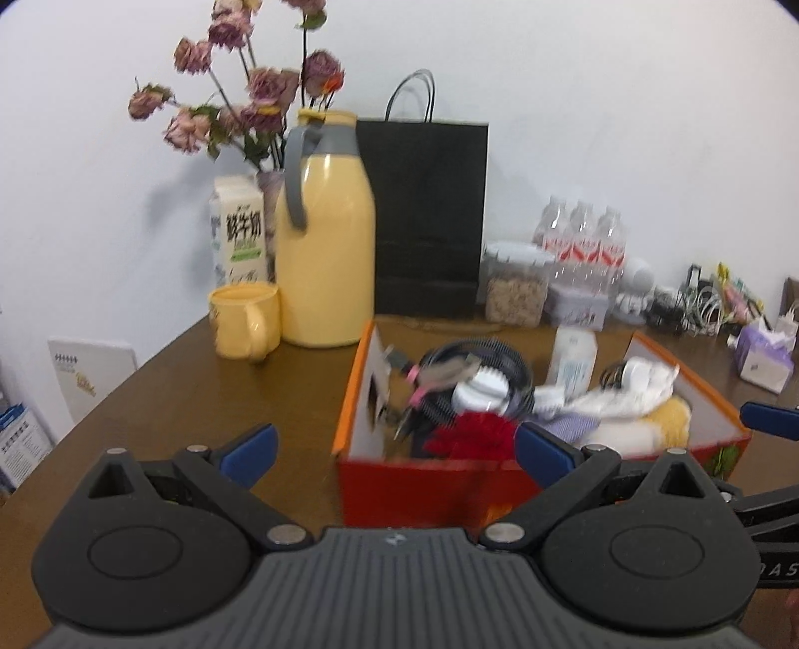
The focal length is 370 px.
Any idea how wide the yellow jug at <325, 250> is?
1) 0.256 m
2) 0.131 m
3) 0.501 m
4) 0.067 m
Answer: 2
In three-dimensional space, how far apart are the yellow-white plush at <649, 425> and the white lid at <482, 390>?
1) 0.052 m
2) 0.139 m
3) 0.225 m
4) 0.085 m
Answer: 2
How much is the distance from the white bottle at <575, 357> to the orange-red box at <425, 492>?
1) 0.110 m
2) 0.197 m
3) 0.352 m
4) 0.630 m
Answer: 2
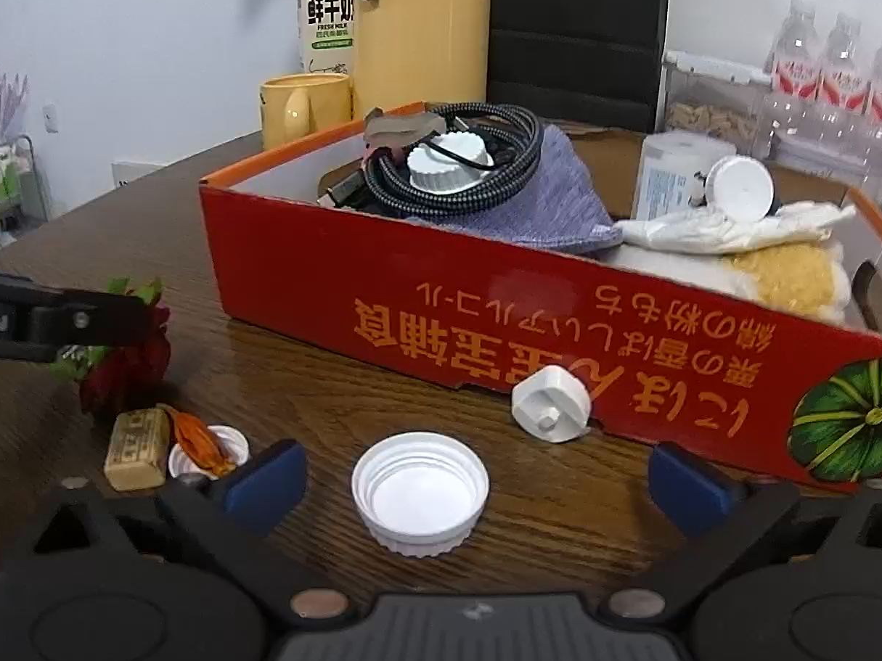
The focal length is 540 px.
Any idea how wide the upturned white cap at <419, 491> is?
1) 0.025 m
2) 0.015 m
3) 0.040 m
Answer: 3
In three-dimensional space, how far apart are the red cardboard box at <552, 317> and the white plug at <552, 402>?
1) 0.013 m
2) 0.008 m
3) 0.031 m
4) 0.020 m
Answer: 3
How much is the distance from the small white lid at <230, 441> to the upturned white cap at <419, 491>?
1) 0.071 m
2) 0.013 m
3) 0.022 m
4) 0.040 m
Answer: 1
